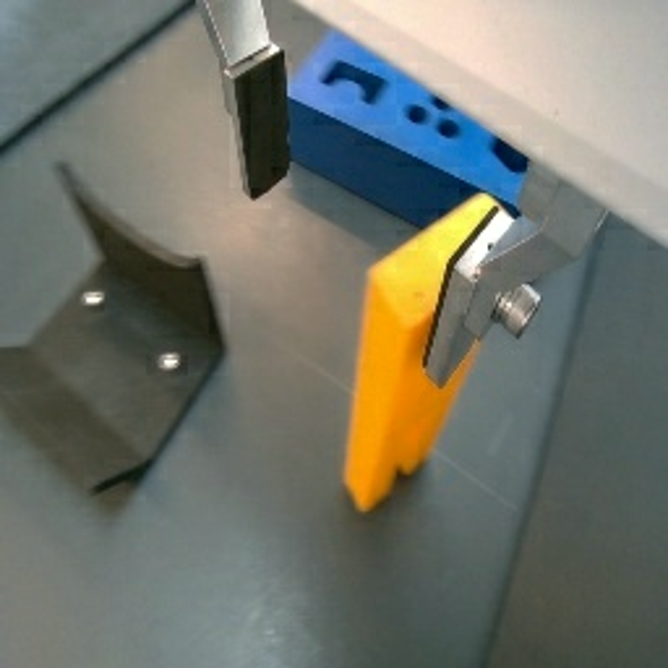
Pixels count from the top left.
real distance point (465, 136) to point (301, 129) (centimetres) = 13.5
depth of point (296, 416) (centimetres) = 27.1
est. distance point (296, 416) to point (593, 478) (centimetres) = 17.5
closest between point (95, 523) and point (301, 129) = point (95, 523)
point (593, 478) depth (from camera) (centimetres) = 22.2
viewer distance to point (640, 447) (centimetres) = 21.5
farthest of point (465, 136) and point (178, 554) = point (465, 136)
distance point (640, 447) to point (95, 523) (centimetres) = 30.9
